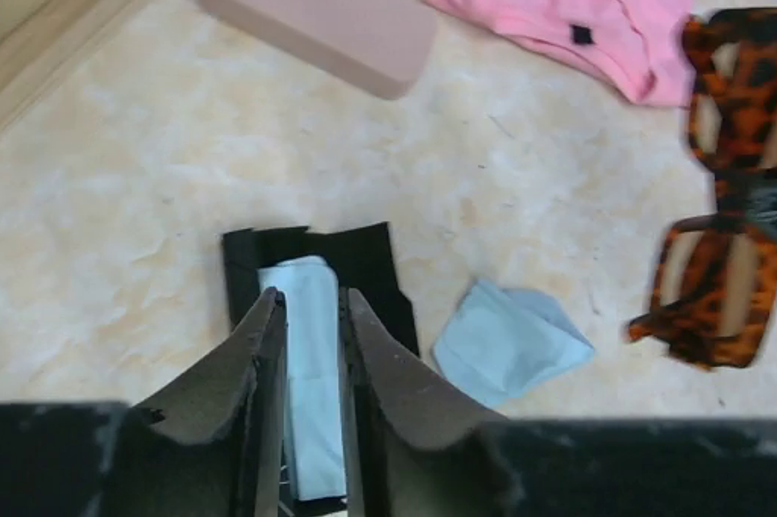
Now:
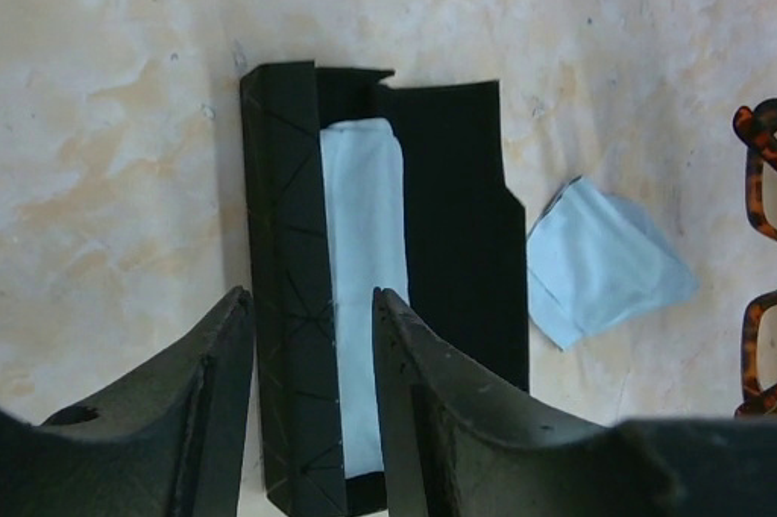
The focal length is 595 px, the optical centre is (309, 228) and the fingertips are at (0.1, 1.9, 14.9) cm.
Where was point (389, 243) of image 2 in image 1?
[325, 337]
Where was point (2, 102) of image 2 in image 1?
[83, 272]
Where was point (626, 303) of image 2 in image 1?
[535, 369]
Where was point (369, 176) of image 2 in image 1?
[306, 294]
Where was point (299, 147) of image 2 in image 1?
[247, 280]
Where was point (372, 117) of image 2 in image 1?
[306, 255]
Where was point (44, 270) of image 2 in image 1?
[107, 365]
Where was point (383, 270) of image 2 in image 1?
[321, 356]
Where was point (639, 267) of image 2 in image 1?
[538, 340]
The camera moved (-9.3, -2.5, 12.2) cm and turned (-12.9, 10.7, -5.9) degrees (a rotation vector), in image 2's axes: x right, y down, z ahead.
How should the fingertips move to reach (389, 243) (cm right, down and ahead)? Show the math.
Same point in image 1: (325, 337)
Lens distortion: small
With the camera's turn undone = (325, 337) rotated by (12.9, -10.7, 5.9) degrees = (209, 198)
Parallax in x = 209 - 389 = -180 px
Pixels from centre = 209 - 309 = -100 px
Depth = (focal length * move right - pixels from centre * move ahead) / parallax = (595 * (-9.3) - (-100) * 12.2) / (-180) = (-5533.5 - (-1220)) / (-180) = -4313.5 / (-180) = 24.0 cm
Right of the camera = (x - centre x) * depth / focal length = (389 - 309) * 24.0 / 595 = 3.2 cm
Down from the camera = (y - centre y) * depth / focal length = (243 - 228) * 24.0 / 595 = 0.6 cm
From the fingertips = (right, down, depth) - fingertips = (3.2, 0.6, 24.0) - (0.1, 1.9, 14.9) = (3.1, -1.3, 9.1) cm
Between the fingers? no
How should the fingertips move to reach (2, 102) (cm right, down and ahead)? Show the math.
Same point in image 1: (83, 272)
Lens distortion: small
With the camera's turn undone = (83, 272) rotated by (12.9, -10.7, 5.9) degrees = (-57, 102)
Parallax in x = -57 - 2 = -59 px
Pixels from centre = -57 - 309 = -366 px
Depth = (focal length * move right - pixels from centre * move ahead) / parallax = (595 * (-9.3) - (-366) * 12.2) / (-59) = (-5533.5 - (-4465.2)) / (-59) = -1068.3 / (-59) = 18.1 cm
Right of the camera = (x - centre x) * depth / focal length = (2 - 309) * 18.1 / 595 = -9.3 cm
Down from the camera = (y - centre y) * depth / focal length = (102 - 228) * 18.1 / 595 = -3.8 cm
From the fingertips = (right, down, depth) - fingertips = (-9.3, -3.8, 18.1) - (0.1, 1.9, 14.9) = (-9.4, -5.7, 3.2) cm
Between the fingers? no
